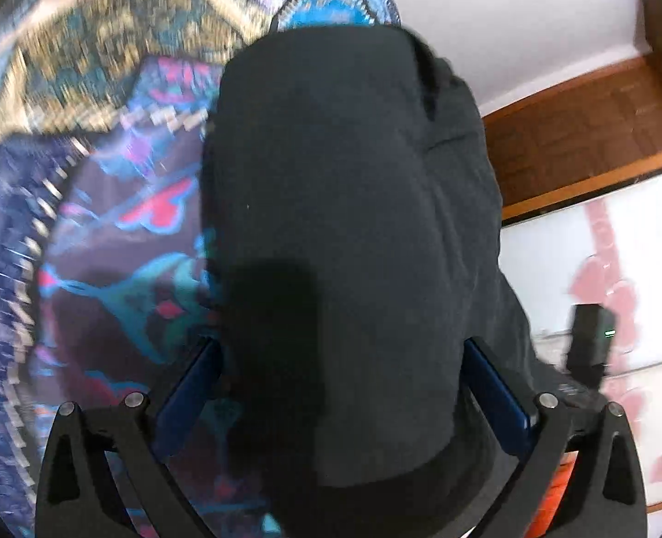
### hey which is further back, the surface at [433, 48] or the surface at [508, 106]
The surface at [508, 106]

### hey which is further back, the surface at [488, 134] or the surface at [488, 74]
The surface at [488, 134]

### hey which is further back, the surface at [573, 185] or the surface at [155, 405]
The surface at [573, 185]

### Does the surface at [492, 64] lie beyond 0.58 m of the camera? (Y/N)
Y

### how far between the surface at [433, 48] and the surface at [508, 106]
0.762 m

